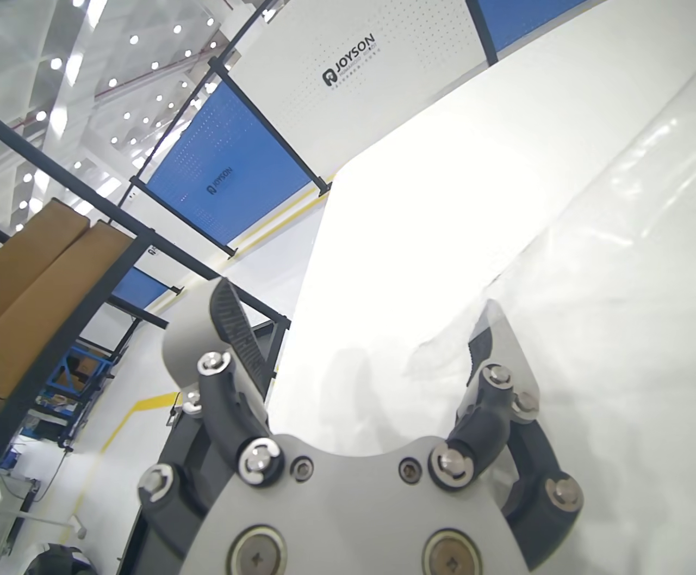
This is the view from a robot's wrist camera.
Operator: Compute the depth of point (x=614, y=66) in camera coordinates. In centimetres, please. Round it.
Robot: 18 centimeters
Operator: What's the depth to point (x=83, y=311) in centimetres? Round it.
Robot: 35 centimeters
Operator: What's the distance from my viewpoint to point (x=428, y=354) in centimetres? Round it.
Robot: 15 centimeters
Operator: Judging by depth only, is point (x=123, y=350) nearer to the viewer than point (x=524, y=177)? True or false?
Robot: False
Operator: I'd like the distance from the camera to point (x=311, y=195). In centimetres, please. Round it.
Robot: 235 centimeters
